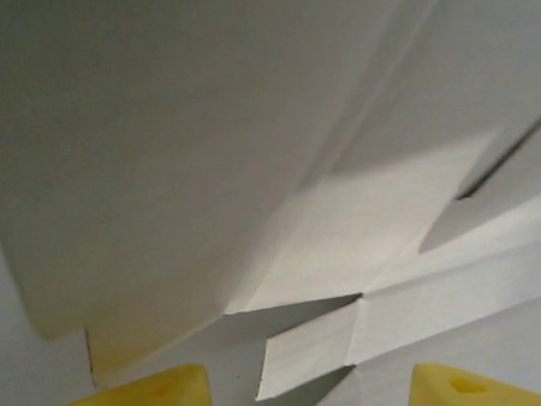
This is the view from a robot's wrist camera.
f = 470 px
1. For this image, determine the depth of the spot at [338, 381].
14.2 cm
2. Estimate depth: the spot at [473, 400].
7.1 cm
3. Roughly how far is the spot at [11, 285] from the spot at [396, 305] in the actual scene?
10.8 cm
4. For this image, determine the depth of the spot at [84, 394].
11.9 cm
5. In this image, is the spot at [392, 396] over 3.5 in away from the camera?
yes
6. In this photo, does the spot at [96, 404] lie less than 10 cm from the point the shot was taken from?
yes
